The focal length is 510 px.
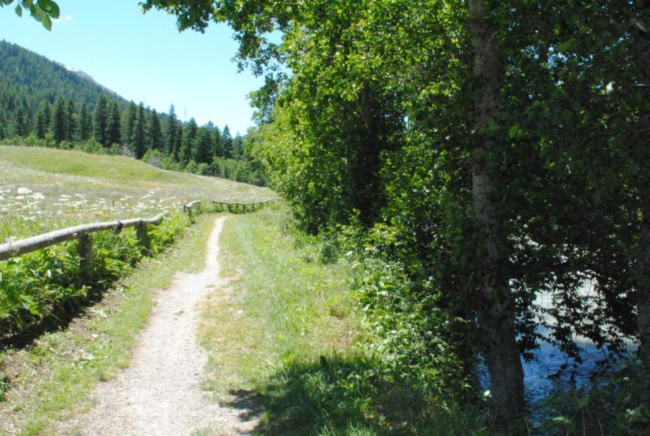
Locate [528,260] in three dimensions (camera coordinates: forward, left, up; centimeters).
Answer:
(682, -277, -58)

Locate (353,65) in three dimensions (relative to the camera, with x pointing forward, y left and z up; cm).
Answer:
(1180, -67, 348)

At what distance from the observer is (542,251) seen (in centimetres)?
643

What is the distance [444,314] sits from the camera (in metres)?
6.63

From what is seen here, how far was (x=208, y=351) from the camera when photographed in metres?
7.67

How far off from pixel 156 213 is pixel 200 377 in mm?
15742

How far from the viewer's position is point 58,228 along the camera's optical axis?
10478mm

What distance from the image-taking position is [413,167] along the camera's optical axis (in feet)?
33.6

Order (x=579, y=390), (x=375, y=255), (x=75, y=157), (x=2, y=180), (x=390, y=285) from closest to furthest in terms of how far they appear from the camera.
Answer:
(x=579, y=390), (x=390, y=285), (x=375, y=255), (x=2, y=180), (x=75, y=157)

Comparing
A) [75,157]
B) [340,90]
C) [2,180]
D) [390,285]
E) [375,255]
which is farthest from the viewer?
[75,157]

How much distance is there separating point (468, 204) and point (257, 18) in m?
4.88

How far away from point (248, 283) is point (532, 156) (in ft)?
26.0

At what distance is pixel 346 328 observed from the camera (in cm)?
820

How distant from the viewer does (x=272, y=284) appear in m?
11.5

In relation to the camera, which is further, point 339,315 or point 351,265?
point 351,265

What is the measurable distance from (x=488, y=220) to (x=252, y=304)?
18.5 feet

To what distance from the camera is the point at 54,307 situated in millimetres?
7861

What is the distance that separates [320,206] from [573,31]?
18132mm

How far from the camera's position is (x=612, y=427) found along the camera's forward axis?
12.2 feet

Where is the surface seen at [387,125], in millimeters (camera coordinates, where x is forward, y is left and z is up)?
(18506, -2284, 3330)

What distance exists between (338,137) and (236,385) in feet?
44.4

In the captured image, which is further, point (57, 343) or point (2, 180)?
point (2, 180)
